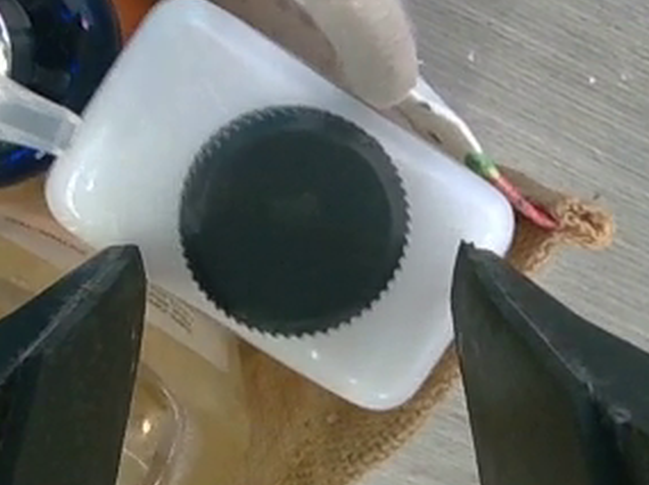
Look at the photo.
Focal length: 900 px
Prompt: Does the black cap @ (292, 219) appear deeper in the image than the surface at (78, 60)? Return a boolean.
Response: false

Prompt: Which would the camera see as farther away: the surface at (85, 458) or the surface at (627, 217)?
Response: I'd go with the surface at (627, 217).

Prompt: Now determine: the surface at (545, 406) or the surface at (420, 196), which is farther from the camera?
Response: Farther: the surface at (420, 196)

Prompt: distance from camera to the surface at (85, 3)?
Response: 0.170 meters or so.

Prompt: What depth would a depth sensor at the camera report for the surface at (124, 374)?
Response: About 0.138 meters from the camera.

